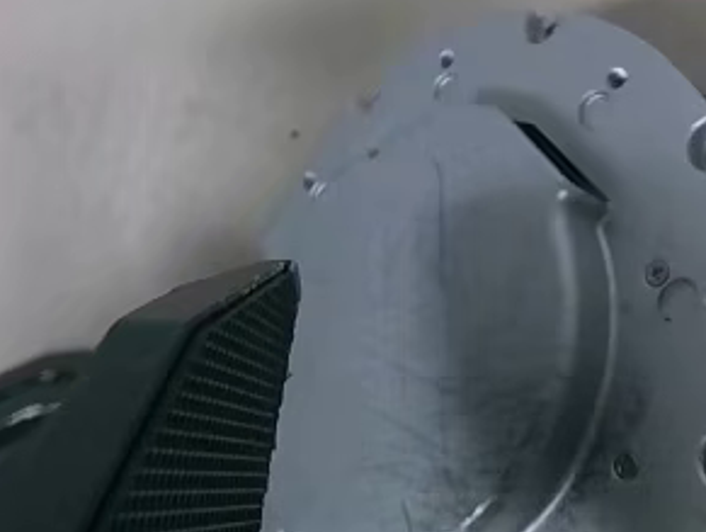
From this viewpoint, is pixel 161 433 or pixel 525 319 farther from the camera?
pixel 525 319

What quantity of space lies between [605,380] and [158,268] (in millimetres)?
153

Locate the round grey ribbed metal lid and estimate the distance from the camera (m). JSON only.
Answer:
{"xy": [517, 399], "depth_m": 0.112}

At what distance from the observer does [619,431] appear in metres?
0.11

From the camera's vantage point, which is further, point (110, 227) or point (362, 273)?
point (110, 227)

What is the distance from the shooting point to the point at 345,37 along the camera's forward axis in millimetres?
208

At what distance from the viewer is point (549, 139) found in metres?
0.12

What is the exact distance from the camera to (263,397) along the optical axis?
0.315 feet

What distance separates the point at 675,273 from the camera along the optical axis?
10.5 cm

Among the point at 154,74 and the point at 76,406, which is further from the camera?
the point at 154,74

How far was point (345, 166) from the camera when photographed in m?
0.15

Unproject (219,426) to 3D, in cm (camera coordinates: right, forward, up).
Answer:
(-1.1, 8.3, -1.3)

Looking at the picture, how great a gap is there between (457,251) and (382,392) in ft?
0.07

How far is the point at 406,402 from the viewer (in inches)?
4.89

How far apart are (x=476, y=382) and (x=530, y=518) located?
17 millimetres

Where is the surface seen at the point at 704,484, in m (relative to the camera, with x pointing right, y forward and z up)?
(0.037, 0.099, -0.023)

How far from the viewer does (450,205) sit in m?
0.12

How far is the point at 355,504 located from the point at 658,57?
6.9cm
